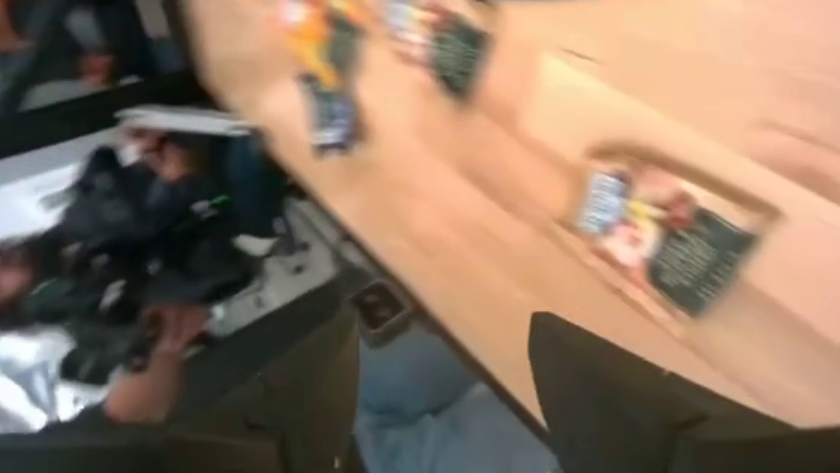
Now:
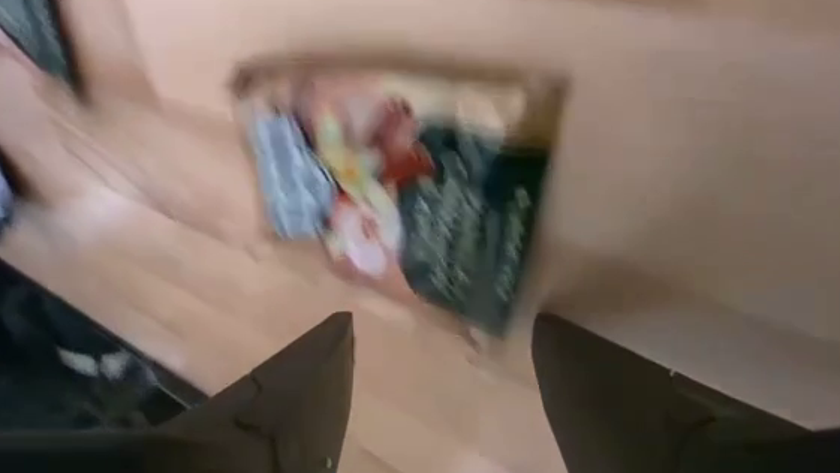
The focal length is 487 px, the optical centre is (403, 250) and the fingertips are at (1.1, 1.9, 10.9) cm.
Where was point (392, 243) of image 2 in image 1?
[646, 253]
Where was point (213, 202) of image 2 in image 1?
[520, 194]
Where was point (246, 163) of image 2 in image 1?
[571, 188]
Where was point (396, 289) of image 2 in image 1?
[635, 274]
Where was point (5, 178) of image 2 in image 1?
[350, 125]
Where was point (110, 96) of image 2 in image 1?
[479, 113]
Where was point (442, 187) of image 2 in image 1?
[691, 238]
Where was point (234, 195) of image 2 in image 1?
[543, 195]
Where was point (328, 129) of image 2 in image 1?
[639, 192]
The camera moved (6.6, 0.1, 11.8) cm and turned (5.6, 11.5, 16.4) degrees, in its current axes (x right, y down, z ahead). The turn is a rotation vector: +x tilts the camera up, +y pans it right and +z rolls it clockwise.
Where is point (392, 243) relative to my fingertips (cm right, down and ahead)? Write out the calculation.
Same point in image 1: (646, 253)
Lens distortion: small
Without the rotation = (646, 253) rotated by (-5.6, -11.5, -16.4) degrees = (533, 248)
Parallax in x = 533 - 392 = 141 px
Pixels from centre = 533 - 403 = 130 px
Depth = (focal length * move right - pixels from centre * move ahead) / parallax = (487 * 6.6 - 130 * 11.8) / 141 = (3214.2 - 1534) / 141 = 1680.2 / 141 = 11.9 cm
Right of the camera = (x - centre x) * depth / focal length = (392 - 403) * 11.9 / 487 = -0.3 cm
Down from the camera = (y - centre y) * depth / focal length = (243 - 250) * 11.9 / 487 = -0.2 cm
Offset = (right, down, depth) - fingertips = (-0.3, -0.2, 11.9) - (1.1, 1.9, 10.9) = (-1.4, -2.1, 1.0) cm
Between the fingers? no
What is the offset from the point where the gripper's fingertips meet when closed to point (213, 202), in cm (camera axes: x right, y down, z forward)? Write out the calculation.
Same point in image 1: (520, 194)
Lens distortion: small
Without the rotation = (520, 194) rotated by (-5.6, -11.5, -16.4) degrees = (408, 226)
Parallax in x = 408 - 213 = 195 px
Pixels from centre = 408 - 403 = 5 px
Depth = (focal length * move right - pixels from centre * move ahead) / parallax = (487 * 6.6 - 5 * 11.8) / 195 = (3214.2 - 59) / 195 = 3155.2 / 195 = 16.2 cm
Right of the camera = (x - centre x) * depth / focal length = (213 - 403) * 16.2 / 487 = -6.3 cm
Down from the camera = (y - centre y) * depth / focal length = (202 - 250) * 16.2 / 487 = -1.6 cm
Offset = (right, down, depth) - fingertips = (-6.3, -1.6, 16.2) - (1.1, 1.9, 10.9) = (-7.4, -3.5, 5.3) cm
Between the fingers? no
